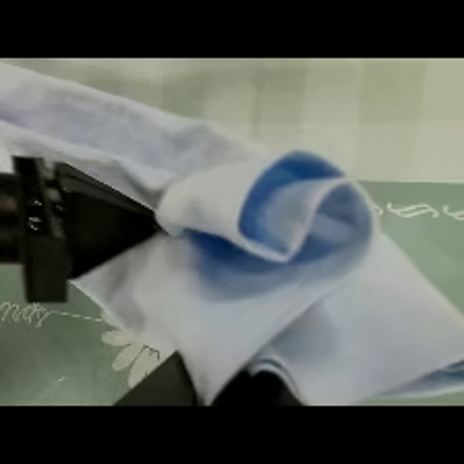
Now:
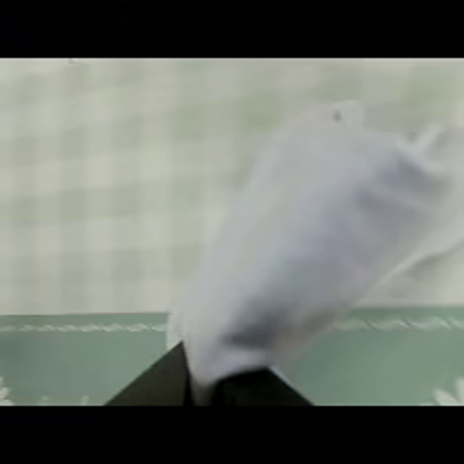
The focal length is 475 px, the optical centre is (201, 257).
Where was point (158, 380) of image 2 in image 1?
on the gripper
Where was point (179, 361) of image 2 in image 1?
on the gripper
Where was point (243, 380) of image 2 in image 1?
on the gripper
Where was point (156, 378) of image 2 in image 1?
on the gripper
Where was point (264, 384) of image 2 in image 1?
on the gripper
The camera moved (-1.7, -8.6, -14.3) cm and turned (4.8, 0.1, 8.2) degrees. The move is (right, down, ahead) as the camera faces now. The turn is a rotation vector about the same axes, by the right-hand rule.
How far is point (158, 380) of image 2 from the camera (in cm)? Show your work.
Match in image 1: it moves with the camera, so can't triangulate
Depth by eye ≈ 14.8 cm
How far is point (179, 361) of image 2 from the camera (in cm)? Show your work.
Match in image 1: it moves with the camera, so can't triangulate
Depth by eye ≈ 16.6 cm
